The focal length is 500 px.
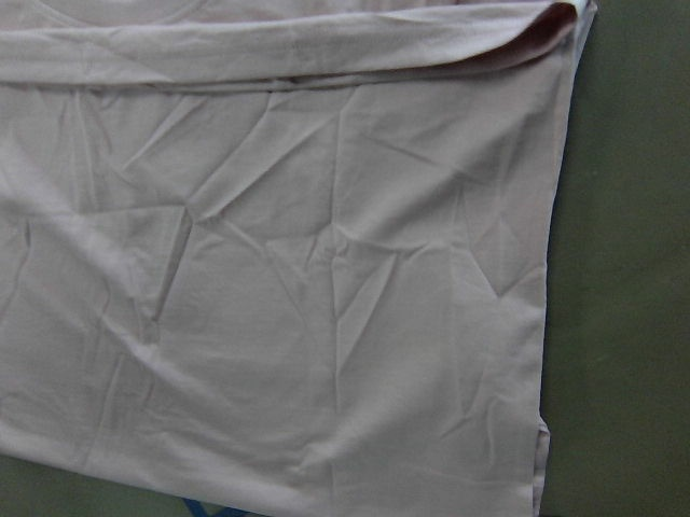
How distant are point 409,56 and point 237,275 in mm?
152

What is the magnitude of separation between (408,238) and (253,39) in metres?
0.136

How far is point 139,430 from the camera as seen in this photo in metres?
0.317

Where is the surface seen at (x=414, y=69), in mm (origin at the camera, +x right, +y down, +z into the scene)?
(34, -95, 252)

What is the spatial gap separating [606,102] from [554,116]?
2.3 centimetres

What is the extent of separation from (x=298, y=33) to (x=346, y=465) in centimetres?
24.1

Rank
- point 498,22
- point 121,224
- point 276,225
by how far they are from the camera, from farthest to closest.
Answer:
point 121,224 > point 276,225 > point 498,22

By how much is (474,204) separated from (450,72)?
2.62 inches

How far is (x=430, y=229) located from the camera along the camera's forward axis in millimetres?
260

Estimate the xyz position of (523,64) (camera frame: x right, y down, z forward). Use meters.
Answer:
(0.085, -0.093, 0.240)

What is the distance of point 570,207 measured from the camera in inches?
9.54

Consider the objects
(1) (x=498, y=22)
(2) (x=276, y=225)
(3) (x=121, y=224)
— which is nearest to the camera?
(1) (x=498, y=22)

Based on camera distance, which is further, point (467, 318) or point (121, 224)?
point (121, 224)

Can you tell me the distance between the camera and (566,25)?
0.761ft

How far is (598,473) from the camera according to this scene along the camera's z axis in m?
0.254

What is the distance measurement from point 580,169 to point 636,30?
0.215ft

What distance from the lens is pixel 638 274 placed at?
0.239m

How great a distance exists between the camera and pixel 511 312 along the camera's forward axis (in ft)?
0.835

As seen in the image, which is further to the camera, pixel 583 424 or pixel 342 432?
pixel 342 432

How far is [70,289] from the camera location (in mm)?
319

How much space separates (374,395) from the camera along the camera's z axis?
0.277m

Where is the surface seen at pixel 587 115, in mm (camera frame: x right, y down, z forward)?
(114, -67, 236)

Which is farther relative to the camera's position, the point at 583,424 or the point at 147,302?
the point at 147,302
